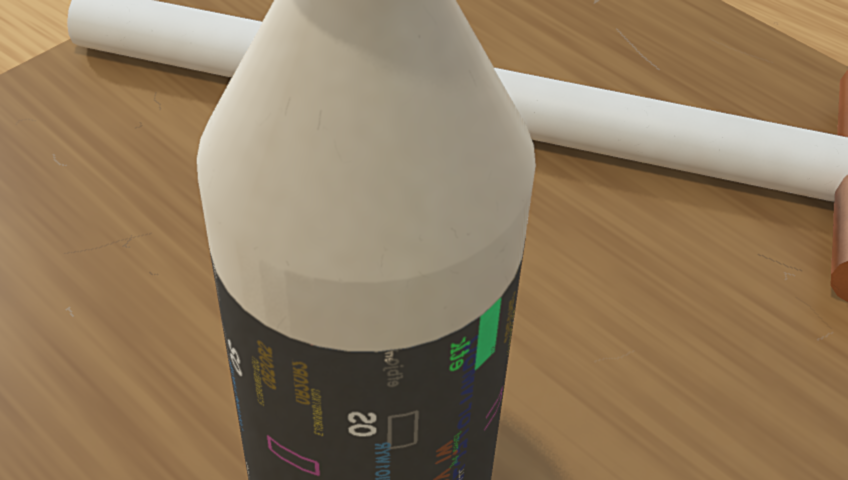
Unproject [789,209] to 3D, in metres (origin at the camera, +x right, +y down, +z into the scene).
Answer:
(0.142, -0.012, 0.441)

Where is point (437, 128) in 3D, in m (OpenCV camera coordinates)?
(0.002, -0.020, 0.206)

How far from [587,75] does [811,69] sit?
0.326 feet

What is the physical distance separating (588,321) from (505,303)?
0.535ft

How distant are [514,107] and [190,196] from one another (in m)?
0.230

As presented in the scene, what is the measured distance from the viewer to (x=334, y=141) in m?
0.203

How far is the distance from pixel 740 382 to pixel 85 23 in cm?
29.8

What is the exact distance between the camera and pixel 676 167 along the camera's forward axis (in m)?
0.445

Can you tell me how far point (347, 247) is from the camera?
21.0 centimetres

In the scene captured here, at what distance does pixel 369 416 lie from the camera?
24.6cm

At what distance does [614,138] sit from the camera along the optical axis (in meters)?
0.441

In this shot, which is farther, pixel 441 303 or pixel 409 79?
pixel 441 303

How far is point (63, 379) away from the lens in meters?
0.379

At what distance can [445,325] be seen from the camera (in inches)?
9.02

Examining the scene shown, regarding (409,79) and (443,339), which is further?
(443,339)

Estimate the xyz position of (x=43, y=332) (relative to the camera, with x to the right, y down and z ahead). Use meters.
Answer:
(-0.131, 0.032, 0.392)

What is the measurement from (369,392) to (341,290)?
0.034 meters

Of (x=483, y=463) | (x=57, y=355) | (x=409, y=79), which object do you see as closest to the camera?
(x=409, y=79)

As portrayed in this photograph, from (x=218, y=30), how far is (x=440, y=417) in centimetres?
26.1

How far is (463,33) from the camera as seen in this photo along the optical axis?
20.9cm

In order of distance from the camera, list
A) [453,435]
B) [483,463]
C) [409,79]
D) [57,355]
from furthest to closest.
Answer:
[57,355]
[483,463]
[453,435]
[409,79]

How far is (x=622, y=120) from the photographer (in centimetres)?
43.9

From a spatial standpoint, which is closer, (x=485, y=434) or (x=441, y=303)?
(x=441, y=303)
